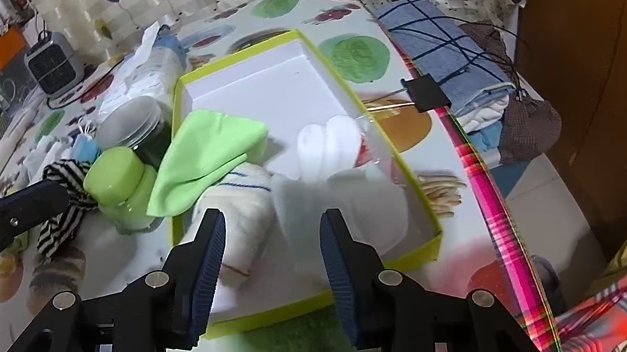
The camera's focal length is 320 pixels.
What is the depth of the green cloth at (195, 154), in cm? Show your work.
True size ≈ 4.0 cm
Opposite edges: (178, 130), (215, 182)
Size in the image = sqrt((215 - 178)^2 + (182 - 130)^2) = 64 px
Depth = focal length * true size / size in the image = 320 * 4.0 / 64 = 20.0 cm
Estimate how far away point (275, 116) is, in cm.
29.9
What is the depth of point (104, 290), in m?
0.214
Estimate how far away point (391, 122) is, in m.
0.249
